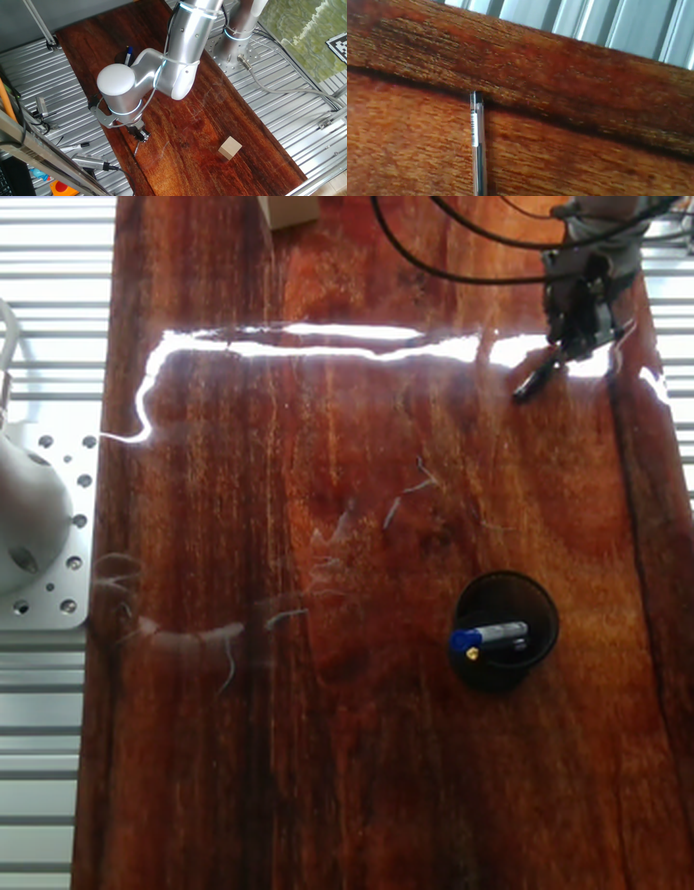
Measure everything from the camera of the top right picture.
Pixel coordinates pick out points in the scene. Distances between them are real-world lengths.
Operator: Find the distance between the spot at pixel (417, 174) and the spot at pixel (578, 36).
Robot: 14.8 centimetres
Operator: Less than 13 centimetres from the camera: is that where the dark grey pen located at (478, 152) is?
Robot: no
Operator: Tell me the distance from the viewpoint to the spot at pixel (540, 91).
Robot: 27.0 centimetres
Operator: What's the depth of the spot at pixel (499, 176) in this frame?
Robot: 26.6 centimetres
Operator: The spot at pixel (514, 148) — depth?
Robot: 26.7 centimetres
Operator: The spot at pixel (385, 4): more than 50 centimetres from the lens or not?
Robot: no
